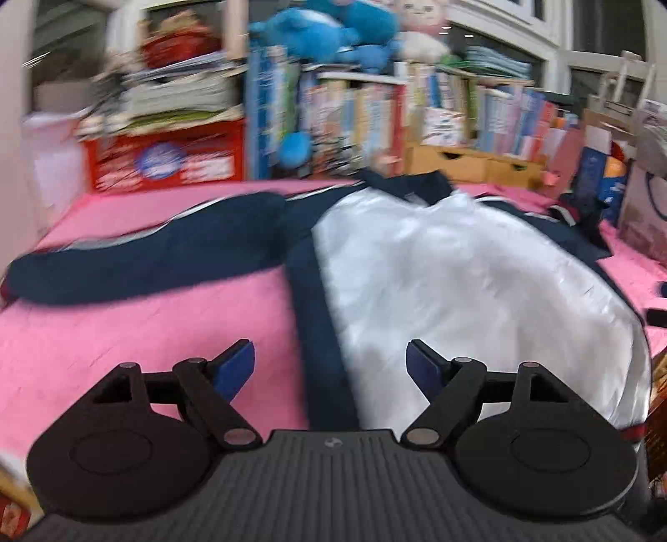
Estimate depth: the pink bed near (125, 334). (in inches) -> It's 8.8 in away.
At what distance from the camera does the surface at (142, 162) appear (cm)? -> About 52.3 cm.
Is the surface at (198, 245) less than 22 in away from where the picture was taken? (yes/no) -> yes
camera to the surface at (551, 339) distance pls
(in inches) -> It's roughly 9.4 in from the lens.
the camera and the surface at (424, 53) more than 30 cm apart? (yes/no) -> yes
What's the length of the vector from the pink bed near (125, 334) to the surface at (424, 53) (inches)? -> Best guess: 31.6 in.
